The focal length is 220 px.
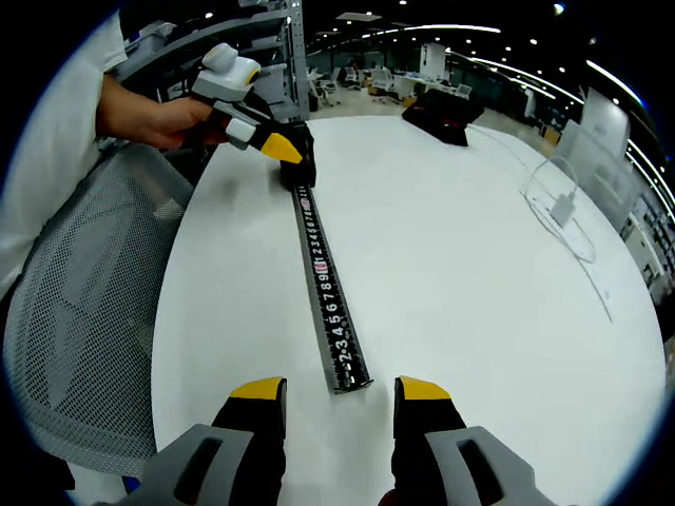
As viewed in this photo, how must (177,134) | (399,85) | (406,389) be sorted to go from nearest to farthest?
(406,389), (177,134), (399,85)

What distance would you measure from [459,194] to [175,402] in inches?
15.85

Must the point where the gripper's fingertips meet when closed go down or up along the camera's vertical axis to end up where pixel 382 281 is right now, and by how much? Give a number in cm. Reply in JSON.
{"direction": "up", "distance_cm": 4.9}

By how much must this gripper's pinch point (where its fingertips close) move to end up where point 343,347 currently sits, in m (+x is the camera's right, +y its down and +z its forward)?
(-0.002, -0.006, 0.023)

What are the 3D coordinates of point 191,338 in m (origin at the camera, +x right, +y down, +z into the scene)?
(-0.133, 0.064, 0.160)

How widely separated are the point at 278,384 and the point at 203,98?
307 mm

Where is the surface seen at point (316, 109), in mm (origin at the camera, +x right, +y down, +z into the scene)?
(-386, -2627, 3008)

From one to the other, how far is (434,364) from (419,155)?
1.113ft

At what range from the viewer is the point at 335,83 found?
3785 millimetres

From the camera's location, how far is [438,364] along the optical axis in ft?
0.481

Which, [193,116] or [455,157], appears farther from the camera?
[455,157]

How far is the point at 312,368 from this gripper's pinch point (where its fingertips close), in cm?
3.6

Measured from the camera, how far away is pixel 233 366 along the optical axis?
5.83 inches

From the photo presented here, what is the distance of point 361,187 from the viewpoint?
10.99 inches

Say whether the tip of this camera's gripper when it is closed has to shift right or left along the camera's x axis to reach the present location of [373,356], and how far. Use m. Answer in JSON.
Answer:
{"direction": "right", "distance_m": 0.021}

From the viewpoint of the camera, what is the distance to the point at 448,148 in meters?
0.372

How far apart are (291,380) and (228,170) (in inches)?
15.14

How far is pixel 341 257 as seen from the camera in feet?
0.687

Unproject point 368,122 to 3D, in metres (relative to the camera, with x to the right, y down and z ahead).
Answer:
(0.069, -0.355, 0.461)

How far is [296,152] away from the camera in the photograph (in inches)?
9.78

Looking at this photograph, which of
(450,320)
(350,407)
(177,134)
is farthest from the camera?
(177,134)

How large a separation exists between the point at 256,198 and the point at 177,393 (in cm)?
25.0

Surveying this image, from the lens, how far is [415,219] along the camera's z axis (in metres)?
0.239

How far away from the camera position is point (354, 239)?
0.731ft

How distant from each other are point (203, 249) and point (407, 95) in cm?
470.7

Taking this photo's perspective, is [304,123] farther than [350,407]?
Yes
